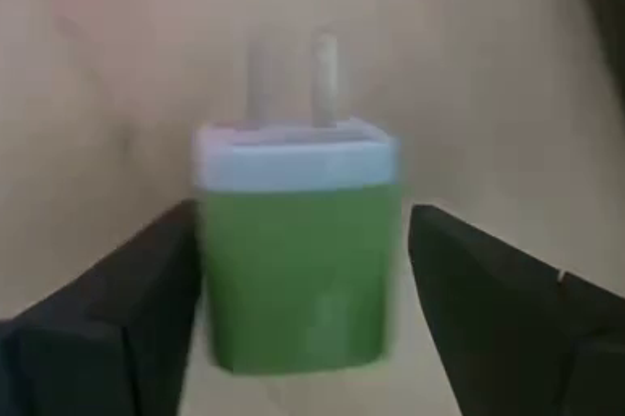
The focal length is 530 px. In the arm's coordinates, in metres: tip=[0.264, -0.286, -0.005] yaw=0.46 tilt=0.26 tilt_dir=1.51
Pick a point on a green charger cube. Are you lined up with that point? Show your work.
Green charger cube: pixel (298, 250)
Spot straight below the gripper: (308, 236)
Offset right in the picture ≈ -0.006 m
Offset up in the picture ≈ 0.004 m
Picture right, in the arm's axes = (cos(yaw), sin(yaw)) = (cos(0.46), sin(0.46)) = (0.896, 0.444)
Picture up, in the arm's axes = (-sin(yaw), cos(yaw)) = (-0.444, 0.896)
Move = offset right × picture right + offset up × picture up = -0.006 × (0.896, 0.444) + 0.004 × (-0.444, 0.896) = (-0.007, 0.001) m
Goal = tip + move = (0.264, -0.286) + (-0.007, 0.001) = (0.257, -0.285) m
Length of the move = √((-0.007)² + 0.001²) = 0.007 m
Lined up (within 0.02 m)? 0.007 < 0.02, so yes
